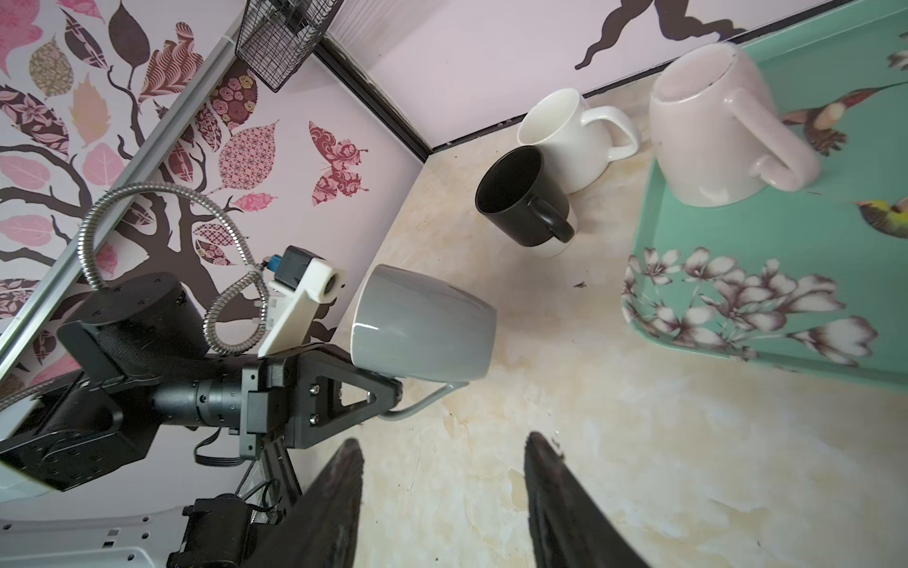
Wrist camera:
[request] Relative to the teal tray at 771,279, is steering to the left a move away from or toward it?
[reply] away from
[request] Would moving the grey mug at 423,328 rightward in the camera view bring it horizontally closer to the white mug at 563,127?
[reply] yes
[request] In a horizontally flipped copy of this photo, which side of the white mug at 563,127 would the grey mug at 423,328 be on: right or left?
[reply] right
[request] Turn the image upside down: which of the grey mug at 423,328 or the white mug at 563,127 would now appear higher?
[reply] the grey mug
